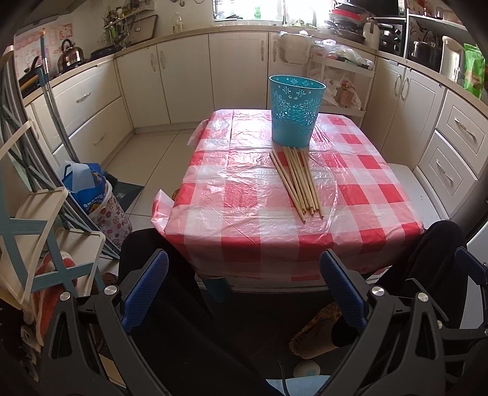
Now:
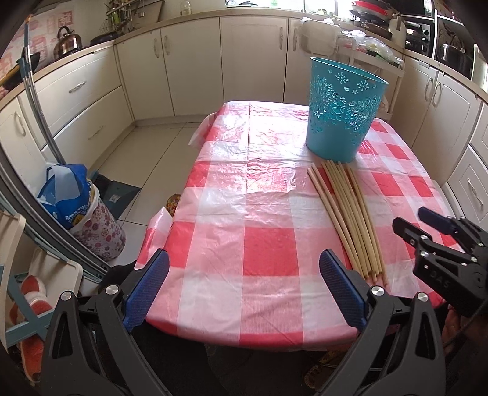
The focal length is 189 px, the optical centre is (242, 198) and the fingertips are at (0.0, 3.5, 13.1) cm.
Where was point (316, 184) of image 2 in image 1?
[274, 161]
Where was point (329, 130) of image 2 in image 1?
[283, 126]
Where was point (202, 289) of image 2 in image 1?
[199, 215]
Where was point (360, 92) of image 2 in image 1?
[299, 98]
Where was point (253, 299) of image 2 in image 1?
[229, 218]
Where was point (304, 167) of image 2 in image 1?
[267, 151]
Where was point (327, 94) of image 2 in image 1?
[278, 101]
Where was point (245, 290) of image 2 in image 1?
[224, 214]
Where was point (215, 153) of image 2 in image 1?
[207, 145]
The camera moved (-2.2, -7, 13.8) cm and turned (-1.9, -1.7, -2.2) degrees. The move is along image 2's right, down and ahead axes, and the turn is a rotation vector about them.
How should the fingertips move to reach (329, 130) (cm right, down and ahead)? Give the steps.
Same point in image 1: (283, 126)
Lens distortion: too large to triangulate
Estimated depth ~ 25.7 cm
Right of the camera ~ 13.4 cm
Down from the camera ~ -10.5 cm
Offset = (right, down, depth) - fingertips = (13.4, -10.5, 25.7) - (0.0, 3.5, 13.1) = (13.4, -14.0, 12.6) cm
Would closing now pinch that exact spot? no
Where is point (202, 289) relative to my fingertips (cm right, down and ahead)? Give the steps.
Same point in image 1: (199, 215)
Lens distortion: too large to triangulate
Estimated depth ~ 15.7 cm
Right of the camera ~ -3.8 cm
Down from the camera ~ 8.5 cm
Offset = (right, down, depth) - fingertips = (-3.8, 8.5, 15.7) - (0.0, 3.5, 13.1) = (-3.8, 5.0, 2.6) cm
Would closing now pinch that exact spot? no
